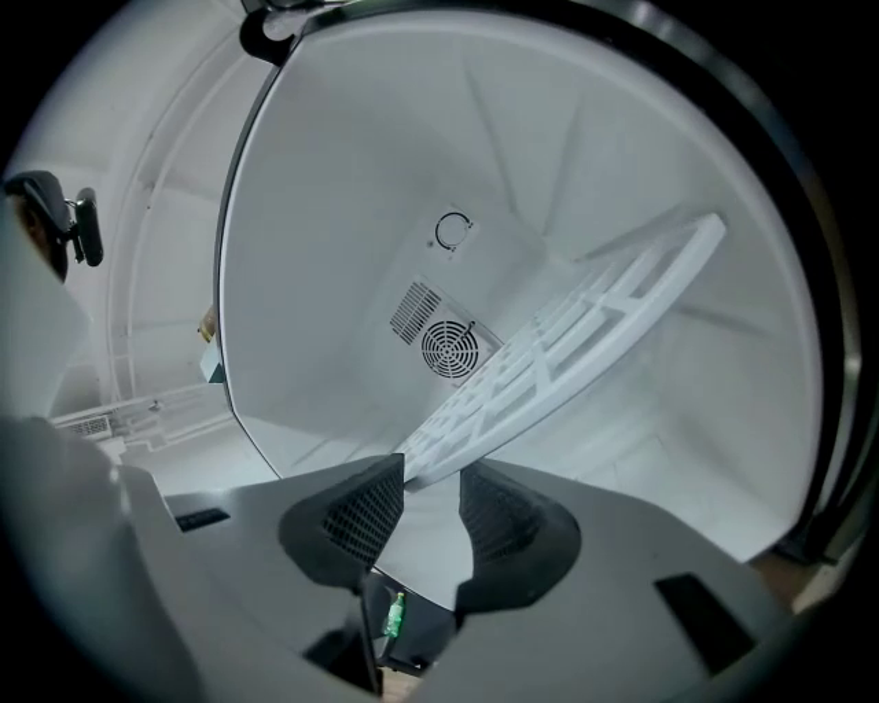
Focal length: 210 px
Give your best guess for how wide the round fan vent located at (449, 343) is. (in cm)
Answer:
7.6 cm
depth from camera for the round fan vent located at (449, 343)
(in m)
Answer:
0.263 m
